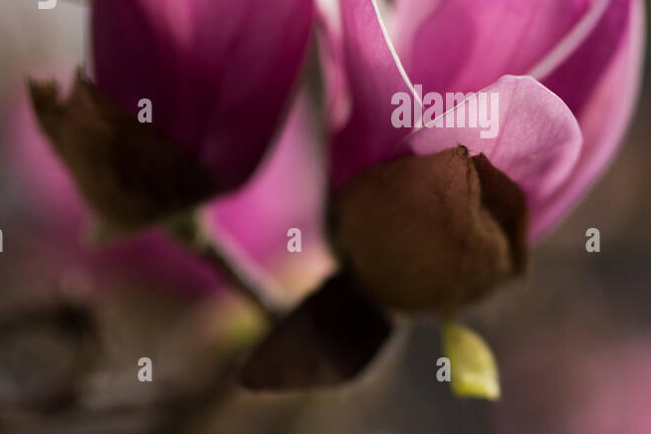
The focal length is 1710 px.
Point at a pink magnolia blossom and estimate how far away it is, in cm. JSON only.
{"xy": [485, 44], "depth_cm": 31.5}
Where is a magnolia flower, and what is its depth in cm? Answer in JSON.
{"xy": [181, 56], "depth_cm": 33.1}
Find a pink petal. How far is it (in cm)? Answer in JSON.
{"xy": [171, 5], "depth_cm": 32.5}
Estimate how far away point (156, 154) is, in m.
0.333
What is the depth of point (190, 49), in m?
0.330
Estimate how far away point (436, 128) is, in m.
0.308
